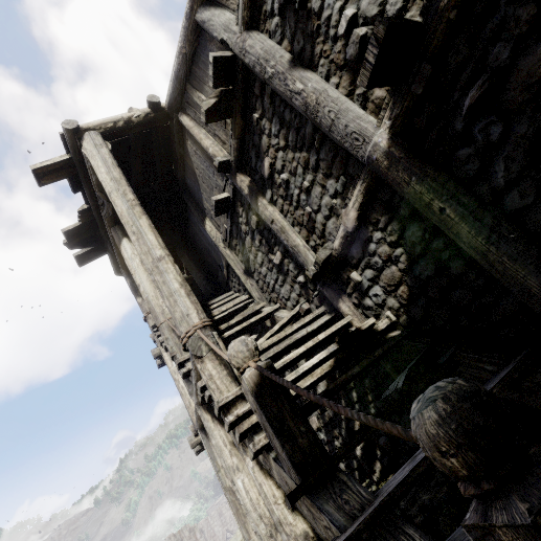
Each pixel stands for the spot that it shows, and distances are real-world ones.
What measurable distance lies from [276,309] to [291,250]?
1.90m

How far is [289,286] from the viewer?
6.52 metres

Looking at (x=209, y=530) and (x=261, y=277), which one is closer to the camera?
(x=261, y=277)

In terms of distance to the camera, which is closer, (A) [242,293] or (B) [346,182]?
(B) [346,182]

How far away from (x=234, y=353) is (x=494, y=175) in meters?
2.59

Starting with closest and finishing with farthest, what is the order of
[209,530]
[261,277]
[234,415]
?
[234,415] < [261,277] < [209,530]

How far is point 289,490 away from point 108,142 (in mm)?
7097

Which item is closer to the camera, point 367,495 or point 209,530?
point 367,495

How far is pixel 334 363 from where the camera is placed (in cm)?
386

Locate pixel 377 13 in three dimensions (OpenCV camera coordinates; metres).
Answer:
(0.95, -2.31, 2.80)

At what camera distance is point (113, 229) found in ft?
27.7

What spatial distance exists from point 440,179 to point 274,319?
4.92 meters

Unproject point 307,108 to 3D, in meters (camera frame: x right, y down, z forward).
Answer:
(0.44, -1.93, 3.84)

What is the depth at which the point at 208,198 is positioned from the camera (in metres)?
8.34

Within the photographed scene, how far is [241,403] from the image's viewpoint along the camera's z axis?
4.13m

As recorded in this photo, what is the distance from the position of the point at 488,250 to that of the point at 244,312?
5.73m

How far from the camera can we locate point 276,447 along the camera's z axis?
276 cm

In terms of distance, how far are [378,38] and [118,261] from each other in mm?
9022

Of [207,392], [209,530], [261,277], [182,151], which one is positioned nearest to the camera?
[207,392]

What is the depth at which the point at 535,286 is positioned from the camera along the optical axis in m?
2.45

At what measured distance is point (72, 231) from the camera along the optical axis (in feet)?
28.7

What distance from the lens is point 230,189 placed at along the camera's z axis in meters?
6.93

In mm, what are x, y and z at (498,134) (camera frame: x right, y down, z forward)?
(1718, -1023, 2357)
